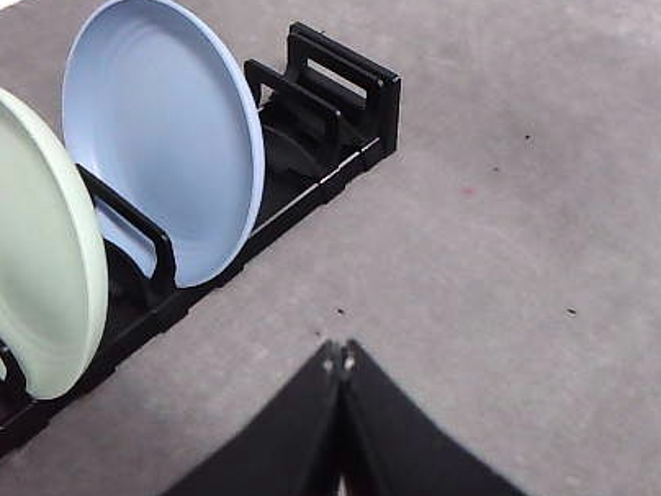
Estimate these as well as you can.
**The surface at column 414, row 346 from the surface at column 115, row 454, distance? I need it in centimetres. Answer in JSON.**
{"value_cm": 20.4}

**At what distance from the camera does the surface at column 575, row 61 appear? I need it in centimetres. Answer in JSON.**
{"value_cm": 71.0}

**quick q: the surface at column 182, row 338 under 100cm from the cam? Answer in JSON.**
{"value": true}

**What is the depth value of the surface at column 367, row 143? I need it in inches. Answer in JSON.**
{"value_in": 23.9}

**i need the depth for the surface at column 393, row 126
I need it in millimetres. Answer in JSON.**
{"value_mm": 615}

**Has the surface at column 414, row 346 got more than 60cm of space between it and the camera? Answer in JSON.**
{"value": false}

